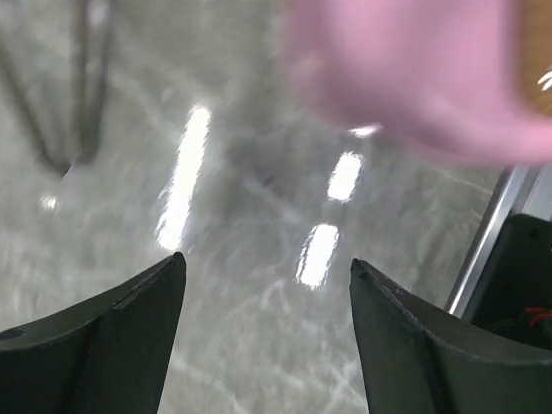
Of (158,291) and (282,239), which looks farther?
(282,239)

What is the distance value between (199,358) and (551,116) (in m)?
0.255

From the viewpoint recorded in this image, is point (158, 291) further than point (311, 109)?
No

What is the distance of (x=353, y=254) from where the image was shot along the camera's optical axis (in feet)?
0.853

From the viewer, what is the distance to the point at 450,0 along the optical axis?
8.1 cm

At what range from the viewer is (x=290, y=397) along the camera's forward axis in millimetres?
283

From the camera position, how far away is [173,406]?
0.282m

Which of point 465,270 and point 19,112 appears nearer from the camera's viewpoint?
point 19,112

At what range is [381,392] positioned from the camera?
102mm

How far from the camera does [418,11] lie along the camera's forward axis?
83mm

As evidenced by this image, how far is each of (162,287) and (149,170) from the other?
13.8 centimetres

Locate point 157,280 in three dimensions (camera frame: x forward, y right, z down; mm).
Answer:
(118, -36, 22)

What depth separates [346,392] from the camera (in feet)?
0.928

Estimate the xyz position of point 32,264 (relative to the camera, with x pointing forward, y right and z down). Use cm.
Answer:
(25.6, -16.0, 3.8)

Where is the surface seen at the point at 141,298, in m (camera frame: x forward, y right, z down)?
(0.105, -0.036, 0.025)

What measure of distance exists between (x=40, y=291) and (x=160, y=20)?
0.190 meters

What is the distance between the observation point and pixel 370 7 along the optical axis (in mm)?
85

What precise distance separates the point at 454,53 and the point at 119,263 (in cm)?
23.4

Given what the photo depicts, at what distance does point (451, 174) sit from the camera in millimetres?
250

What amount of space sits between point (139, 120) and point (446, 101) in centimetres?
19.5

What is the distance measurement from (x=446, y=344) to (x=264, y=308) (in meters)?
0.205

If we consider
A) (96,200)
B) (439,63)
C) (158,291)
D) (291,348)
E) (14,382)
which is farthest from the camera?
(291,348)

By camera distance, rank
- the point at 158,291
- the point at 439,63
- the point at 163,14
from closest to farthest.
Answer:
the point at 439,63, the point at 158,291, the point at 163,14
